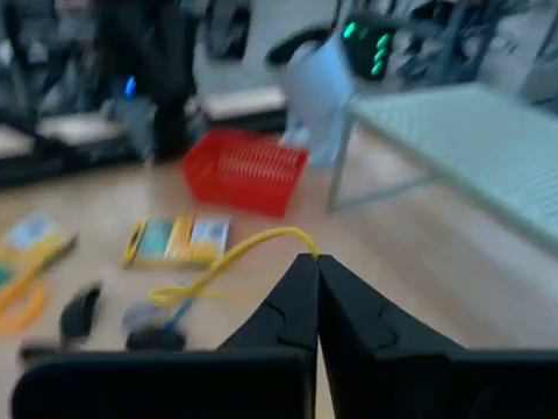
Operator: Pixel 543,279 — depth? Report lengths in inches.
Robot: I'd estimate 17.3 inches.
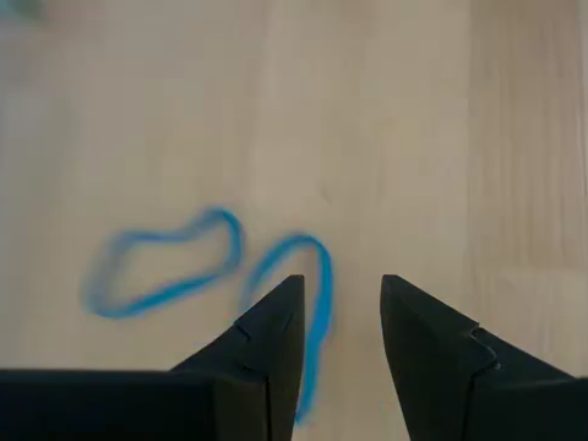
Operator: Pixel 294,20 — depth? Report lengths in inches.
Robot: I'd estimate 7.6 inches.
